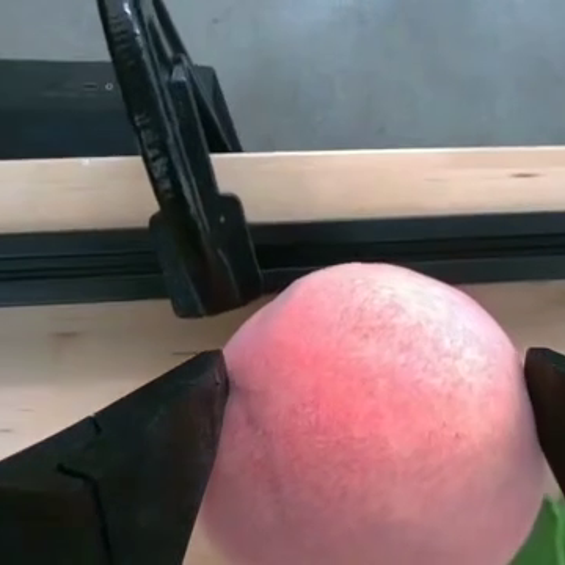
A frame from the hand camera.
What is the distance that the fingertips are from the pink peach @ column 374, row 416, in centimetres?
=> Something like 1.9 centimetres.
